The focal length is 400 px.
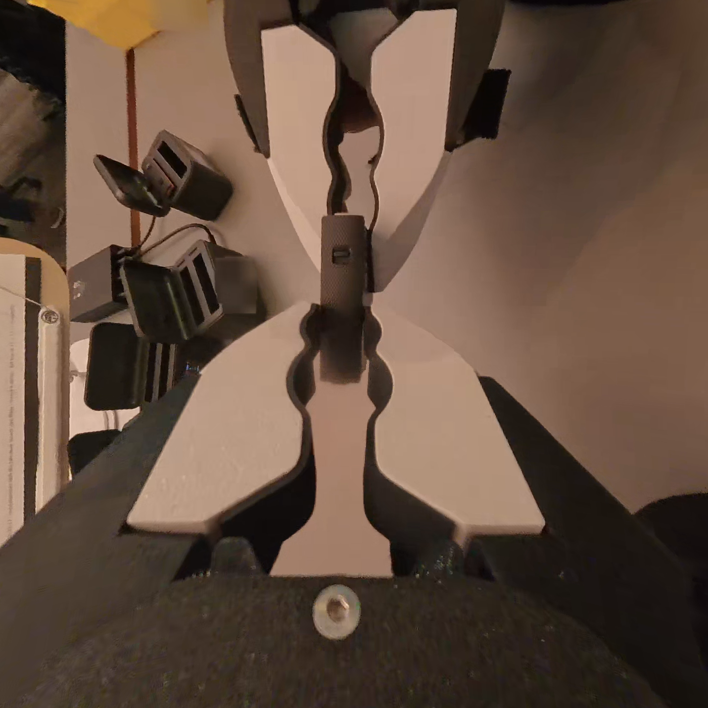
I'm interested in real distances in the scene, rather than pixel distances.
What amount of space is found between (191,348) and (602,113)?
1.116ft

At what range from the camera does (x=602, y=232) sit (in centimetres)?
22.8

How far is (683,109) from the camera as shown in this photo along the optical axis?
21.1 centimetres

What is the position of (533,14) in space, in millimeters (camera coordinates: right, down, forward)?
(115, -219, 249)

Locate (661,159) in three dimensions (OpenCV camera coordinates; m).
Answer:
(0.165, -0.106, 0.215)

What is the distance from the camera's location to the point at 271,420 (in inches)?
3.20

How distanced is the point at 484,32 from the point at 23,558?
169mm

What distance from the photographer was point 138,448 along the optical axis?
7.4cm

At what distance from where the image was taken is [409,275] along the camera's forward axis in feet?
0.939

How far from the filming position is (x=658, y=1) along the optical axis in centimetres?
21.7

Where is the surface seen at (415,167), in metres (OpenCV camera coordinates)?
(0.021, -0.065, 0.135)

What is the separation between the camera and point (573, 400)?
0.763 feet

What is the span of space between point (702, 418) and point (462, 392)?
0.616 feet

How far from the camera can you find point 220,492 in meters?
0.068

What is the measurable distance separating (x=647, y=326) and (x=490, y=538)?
208 millimetres

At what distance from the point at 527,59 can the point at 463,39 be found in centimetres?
17.4

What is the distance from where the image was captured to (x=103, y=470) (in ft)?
0.230

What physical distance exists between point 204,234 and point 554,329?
0.336m
